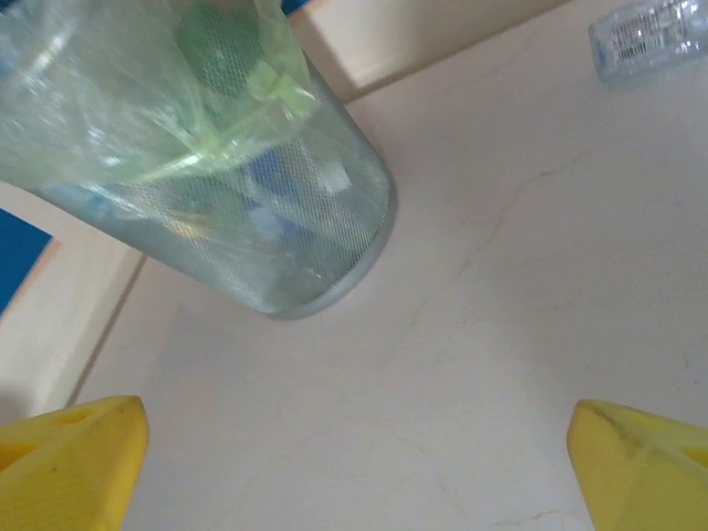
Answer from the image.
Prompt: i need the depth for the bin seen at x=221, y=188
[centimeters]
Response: 30.4 cm

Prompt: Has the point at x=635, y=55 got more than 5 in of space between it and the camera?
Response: Yes

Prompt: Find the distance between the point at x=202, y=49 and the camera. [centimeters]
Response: 23.9 cm

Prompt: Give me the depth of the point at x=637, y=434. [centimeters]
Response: 7.4 cm

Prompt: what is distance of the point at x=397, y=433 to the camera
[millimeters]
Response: 308 mm

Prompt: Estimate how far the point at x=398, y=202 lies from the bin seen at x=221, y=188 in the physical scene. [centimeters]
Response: 19.2 cm

